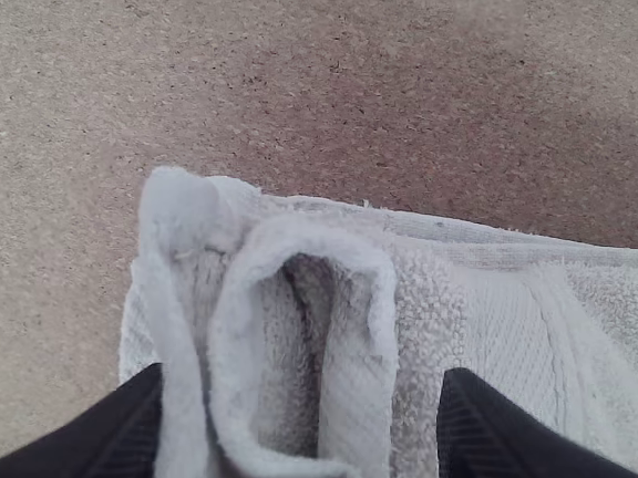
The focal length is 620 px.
- Depth to the point at <89, 125>, please. [centimeters] Roughly is fine.
- 13 centimeters
- Estimate the camera's range to the point at <419, 265>. [centimeters] Roughly is fine.
- 14 centimeters
- The point at <194, 163> is how far from the point at <402, 106>? [centimeters] Roughly is fine.
- 5 centimeters
- I'm wondering how far the point at <8, 349> is from the point at <425, 287>. [centimeters] Roughly is fine.
- 11 centimeters
- For this image, determine the depth of the point at <425, 287>. [centimeters] Roughly is fine.
- 14 centimeters
- Camera distance of the point at <194, 163>? [centimeters] Roughly is fine.
- 14 centimeters
- From this vantage point, how far off is the point at <402, 106>? [centimeters] Roughly is fine.
- 14 centimeters
- Measure the point at <523, 22> to the point at <89, 125>, straight line. [centimeters] Roughly is fine.
- 11 centimeters
